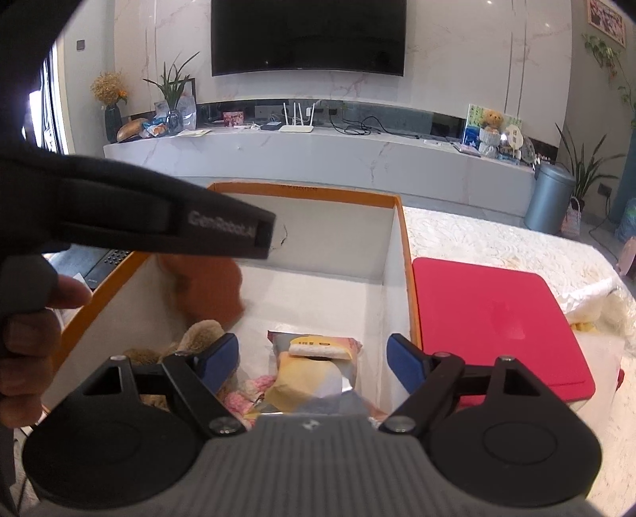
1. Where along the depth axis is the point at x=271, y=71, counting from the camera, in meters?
1.580 meters
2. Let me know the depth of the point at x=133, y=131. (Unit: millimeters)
1740 millimeters
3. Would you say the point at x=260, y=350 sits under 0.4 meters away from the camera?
yes
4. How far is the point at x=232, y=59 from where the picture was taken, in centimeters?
148.2 centimeters
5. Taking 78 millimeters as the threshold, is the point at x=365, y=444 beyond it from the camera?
no
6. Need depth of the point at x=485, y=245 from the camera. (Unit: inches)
17.5 inches
